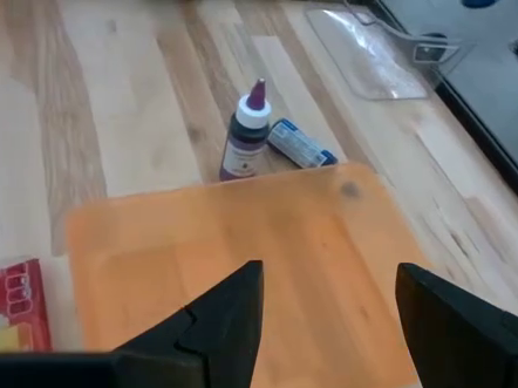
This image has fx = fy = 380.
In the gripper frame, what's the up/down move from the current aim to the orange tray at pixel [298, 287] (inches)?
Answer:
5.0 inches down
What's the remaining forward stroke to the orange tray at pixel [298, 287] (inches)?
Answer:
7.9 inches
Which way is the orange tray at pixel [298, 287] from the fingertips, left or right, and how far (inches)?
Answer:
0.3 inches left
